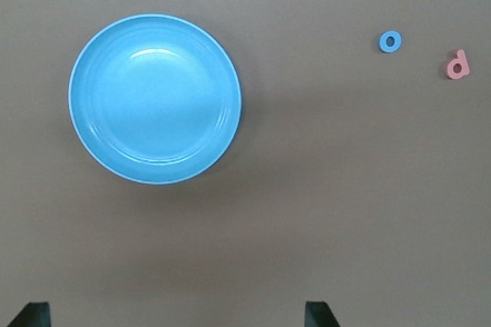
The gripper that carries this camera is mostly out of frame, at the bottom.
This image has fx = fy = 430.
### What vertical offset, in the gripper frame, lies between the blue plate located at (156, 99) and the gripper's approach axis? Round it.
Around 9 centimeters up, I think.

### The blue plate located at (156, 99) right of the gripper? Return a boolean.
false

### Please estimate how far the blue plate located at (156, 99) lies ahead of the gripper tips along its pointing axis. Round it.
I'd say 36 centimeters.

